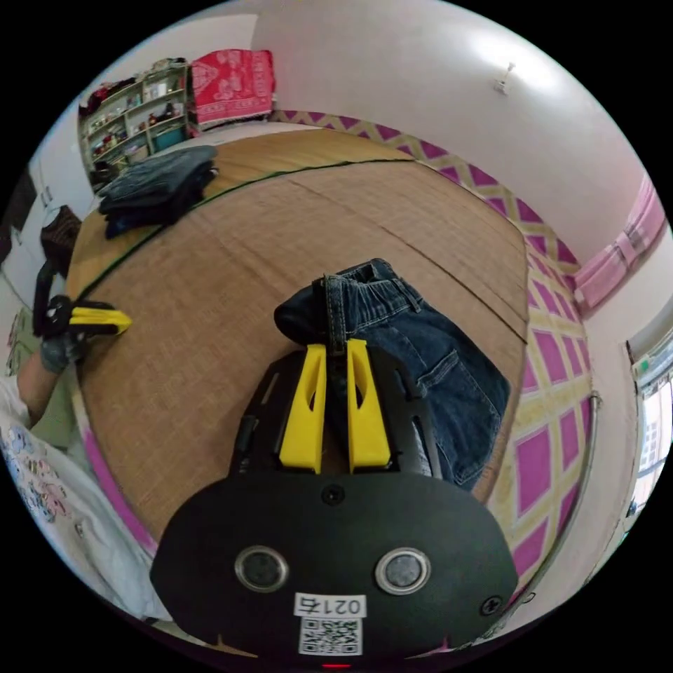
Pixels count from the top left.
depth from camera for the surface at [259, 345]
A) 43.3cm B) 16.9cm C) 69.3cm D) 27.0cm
D
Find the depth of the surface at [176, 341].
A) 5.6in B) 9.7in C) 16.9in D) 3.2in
B
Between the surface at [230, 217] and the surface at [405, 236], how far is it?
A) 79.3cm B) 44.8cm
B
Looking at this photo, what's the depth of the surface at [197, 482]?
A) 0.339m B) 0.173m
B
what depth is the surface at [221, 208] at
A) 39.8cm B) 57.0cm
A
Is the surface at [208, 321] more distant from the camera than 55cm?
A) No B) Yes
A
